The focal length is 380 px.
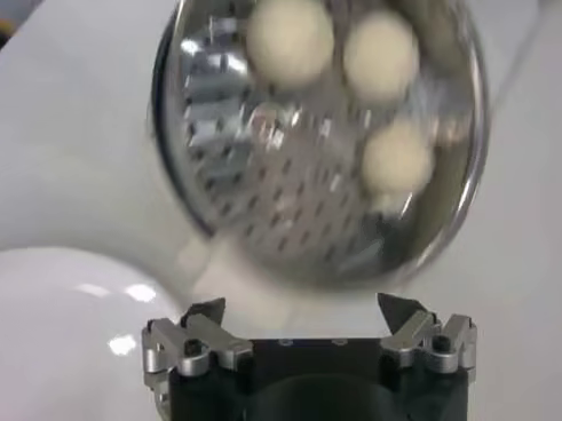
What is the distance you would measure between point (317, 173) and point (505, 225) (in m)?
0.350

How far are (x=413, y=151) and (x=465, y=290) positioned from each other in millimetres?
277

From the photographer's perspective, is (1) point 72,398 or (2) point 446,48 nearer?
(2) point 446,48

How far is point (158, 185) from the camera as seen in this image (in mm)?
439

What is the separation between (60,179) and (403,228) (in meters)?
0.358

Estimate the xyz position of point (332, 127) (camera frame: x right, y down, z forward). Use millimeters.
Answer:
(49, -79, 360)

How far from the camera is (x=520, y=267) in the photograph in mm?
490

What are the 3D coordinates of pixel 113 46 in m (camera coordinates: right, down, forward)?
(-0.182, -0.179, 0.414)

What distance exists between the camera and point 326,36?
0.320 meters

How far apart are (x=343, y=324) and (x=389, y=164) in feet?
0.963

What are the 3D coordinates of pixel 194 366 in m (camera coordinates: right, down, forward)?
(-0.033, 0.059, 0.142)

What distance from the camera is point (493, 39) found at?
66.9 centimetres

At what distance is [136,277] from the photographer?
0.406m

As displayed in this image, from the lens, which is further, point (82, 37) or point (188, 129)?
point (82, 37)

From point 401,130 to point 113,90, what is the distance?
1.014 feet

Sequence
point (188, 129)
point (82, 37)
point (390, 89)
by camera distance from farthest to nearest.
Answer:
1. point (82, 37)
2. point (390, 89)
3. point (188, 129)

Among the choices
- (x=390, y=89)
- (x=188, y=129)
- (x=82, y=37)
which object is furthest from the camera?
(x=82, y=37)

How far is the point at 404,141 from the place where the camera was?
0.361m

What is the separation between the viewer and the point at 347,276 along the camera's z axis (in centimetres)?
34.6

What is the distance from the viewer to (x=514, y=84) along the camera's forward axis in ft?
2.239

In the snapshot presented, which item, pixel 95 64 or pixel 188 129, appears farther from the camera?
pixel 95 64

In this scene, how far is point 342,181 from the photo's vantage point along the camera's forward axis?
0.367 metres

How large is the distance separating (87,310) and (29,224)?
0.107 metres
